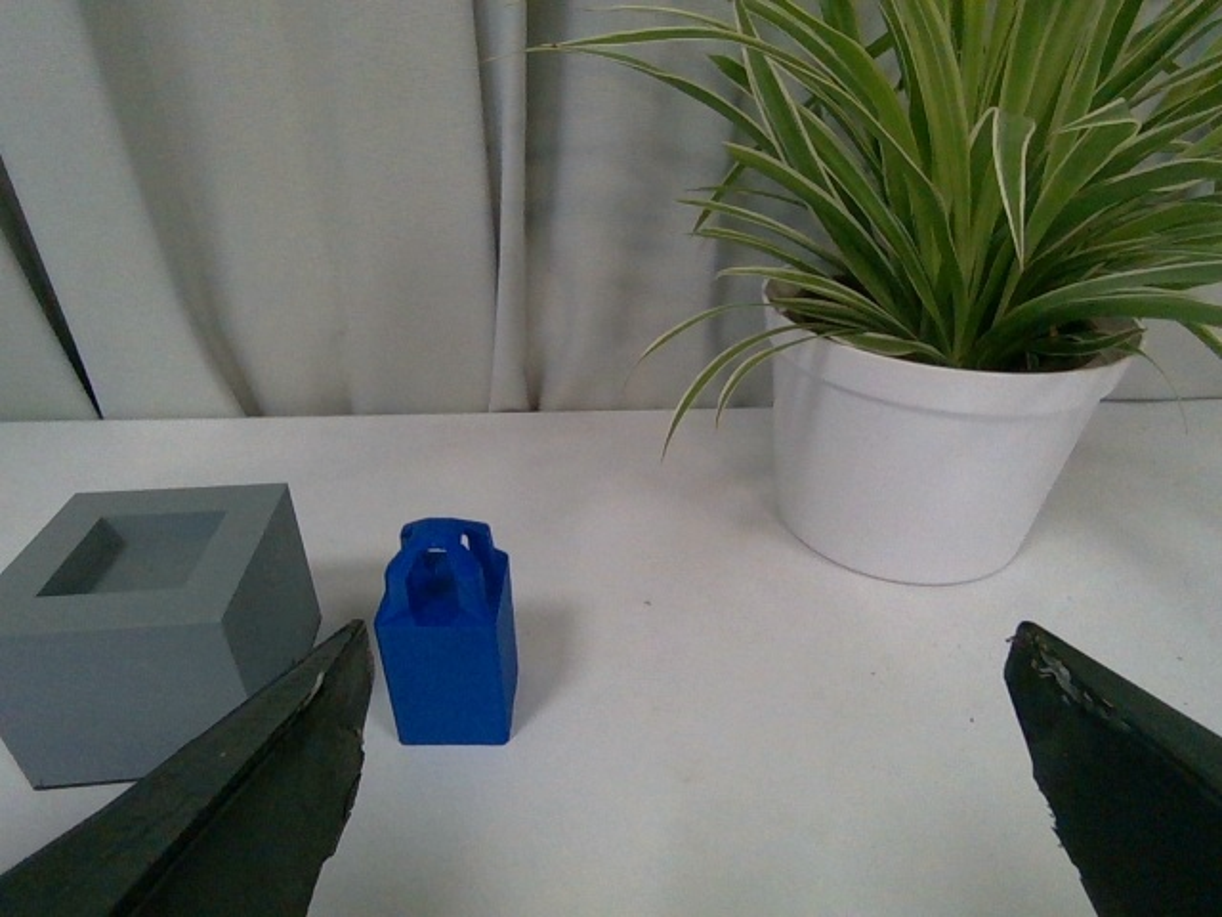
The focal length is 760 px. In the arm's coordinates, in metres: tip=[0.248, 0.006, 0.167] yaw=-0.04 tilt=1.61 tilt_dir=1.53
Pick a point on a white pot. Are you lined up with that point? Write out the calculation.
White pot: pixel (936, 459)
Spot straight below the gripper: below the picture
Offset right in the picture ≈ 0.145 m
Offset up in the picture ≈ 0.242 m
Picture right, in the arm's axes = (cos(yaw), sin(yaw)) = (cos(-0.04), sin(-0.04)) = (0.999, -0.040)
Picture up, in the arm's axes = (-sin(yaw), cos(yaw)) = (0.040, 0.999)
Move = offset right × picture right + offset up × picture up = 0.145 × (0.999, -0.040) + 0.242 × (0.040, 0.999) = (0.155, 0.236) m
Goal = tip + move = (0.248, 0.006) + (0.155, 0.236) = (0.403, 0.242) m
Distance to move = √(0.155² + 0.236²) = 0.282 m
Lined up (within 0.02 m)? 0.282 ≥ 0.02, so no
